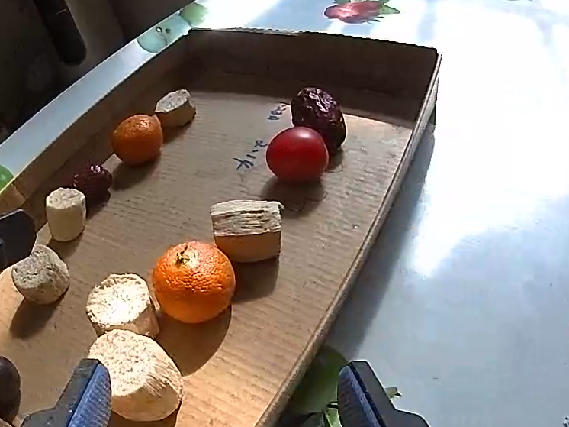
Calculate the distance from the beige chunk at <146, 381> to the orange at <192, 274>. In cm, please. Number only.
4.9
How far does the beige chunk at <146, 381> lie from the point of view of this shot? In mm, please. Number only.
160
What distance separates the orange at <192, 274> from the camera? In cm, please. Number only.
18.9
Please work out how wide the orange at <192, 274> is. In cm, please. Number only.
3.4
